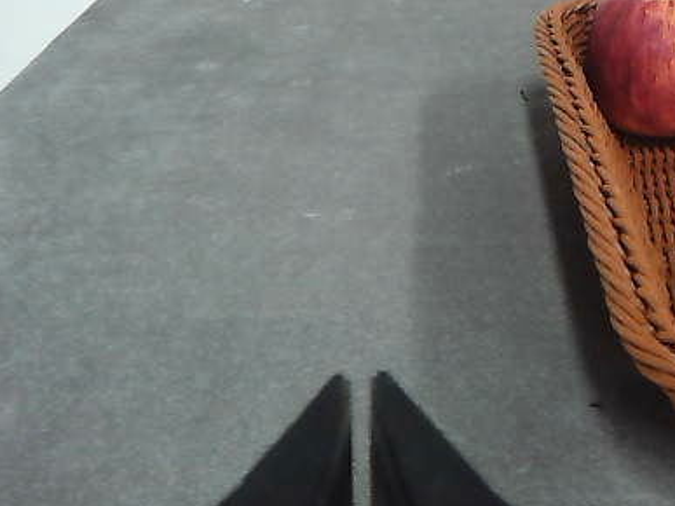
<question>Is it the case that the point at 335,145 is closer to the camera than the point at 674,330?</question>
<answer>Nope.</answer>
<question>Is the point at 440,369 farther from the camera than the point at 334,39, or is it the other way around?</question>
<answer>point at 334,39</answer>
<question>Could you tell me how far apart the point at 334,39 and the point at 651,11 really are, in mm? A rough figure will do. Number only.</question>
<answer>266</answer>
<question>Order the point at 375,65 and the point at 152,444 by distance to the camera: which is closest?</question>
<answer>point at 152,444</answer>
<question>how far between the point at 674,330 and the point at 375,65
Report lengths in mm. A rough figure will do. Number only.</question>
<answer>349</answer>
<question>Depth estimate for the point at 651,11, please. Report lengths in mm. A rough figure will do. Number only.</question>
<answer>349</answer>
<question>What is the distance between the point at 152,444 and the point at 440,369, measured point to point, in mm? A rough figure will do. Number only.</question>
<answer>103</answer>
